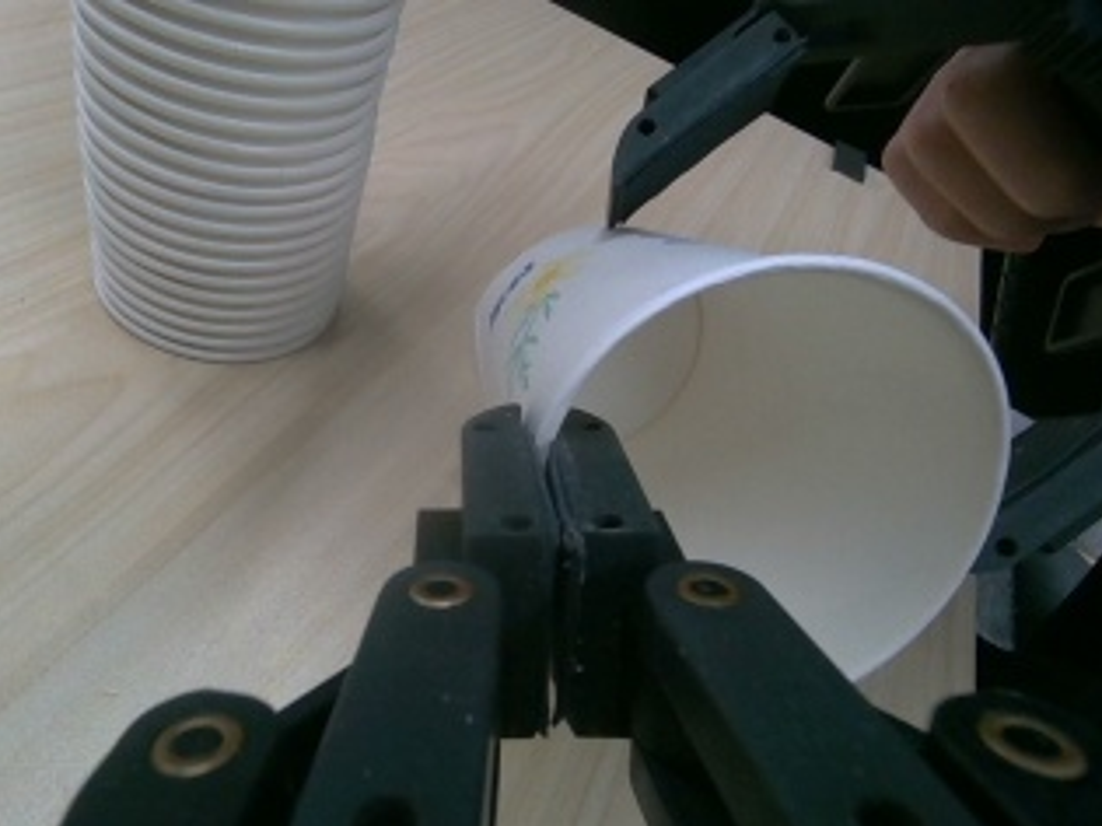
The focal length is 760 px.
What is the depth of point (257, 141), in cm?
16.9
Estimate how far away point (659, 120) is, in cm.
13.6
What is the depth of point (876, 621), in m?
0.103
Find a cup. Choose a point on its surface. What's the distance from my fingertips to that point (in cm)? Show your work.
Where the fingertips would meet: pixel (523, 471), depth ≈ 11.4 cm
Cup: pixel (229, 89), depth ≈ 15.8 cm
Forward = object depth − fingertip depth = 15.8 − 11.4 = 4.4 cm
Right of the fingertips ≈ -5.8 cm
Down from the fingertips ≈ -7.7 cm
Straight-line distance = √(forward² + right² + down²) = √(4.4² + (-5.8)² + (-7.7)²) = 10.6 cm
